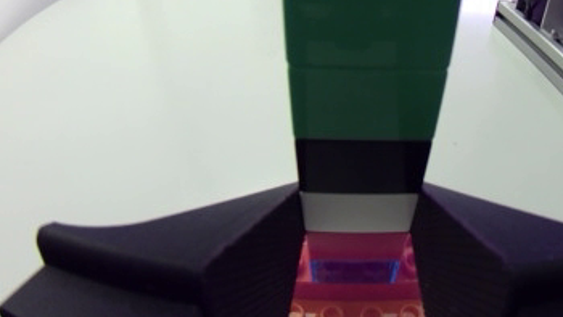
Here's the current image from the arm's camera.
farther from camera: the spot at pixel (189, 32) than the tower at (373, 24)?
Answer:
Yes.
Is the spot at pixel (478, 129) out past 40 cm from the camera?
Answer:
No.
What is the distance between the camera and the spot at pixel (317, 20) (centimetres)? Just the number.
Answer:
6.1
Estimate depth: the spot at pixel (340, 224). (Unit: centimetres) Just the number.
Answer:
10.2
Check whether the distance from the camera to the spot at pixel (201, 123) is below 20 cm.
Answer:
No.
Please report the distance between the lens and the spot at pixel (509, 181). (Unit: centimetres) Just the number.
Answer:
24.5
